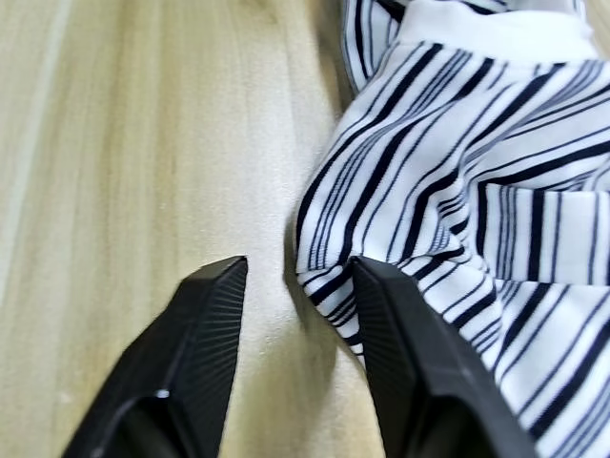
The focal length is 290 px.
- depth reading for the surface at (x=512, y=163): 110mm
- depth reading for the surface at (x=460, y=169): 102mm
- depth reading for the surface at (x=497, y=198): 114mm
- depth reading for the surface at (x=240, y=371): 96mm
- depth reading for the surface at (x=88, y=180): 109mm
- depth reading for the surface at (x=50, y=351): 92mm
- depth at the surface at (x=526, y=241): 110mm
